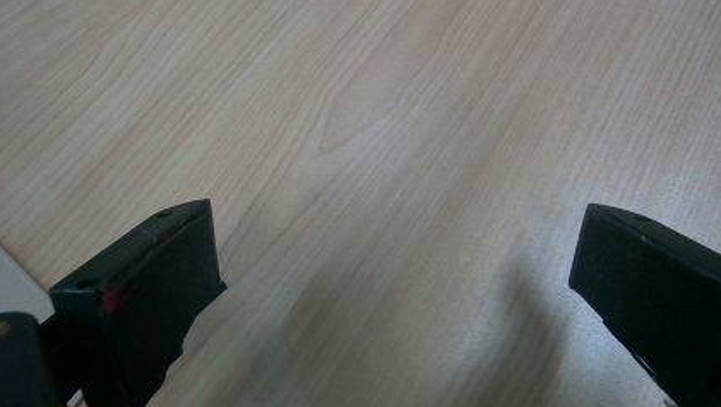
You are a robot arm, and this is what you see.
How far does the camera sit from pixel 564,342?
That's 104 millimeters.

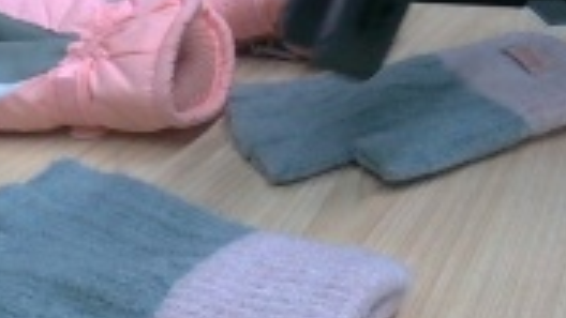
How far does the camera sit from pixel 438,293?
That's 206 millimeters.

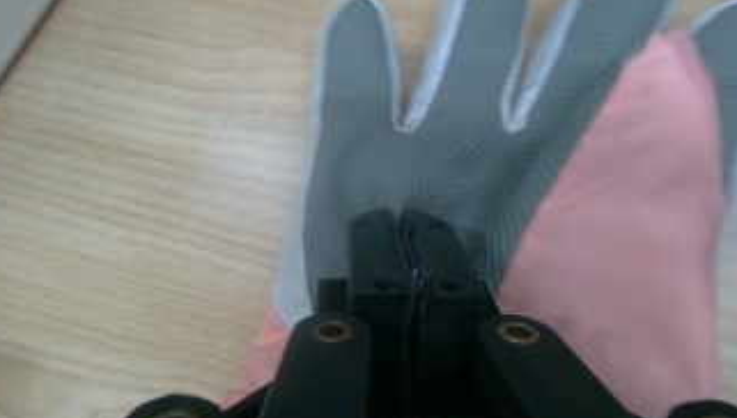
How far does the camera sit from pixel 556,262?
That's 121 millimeters.

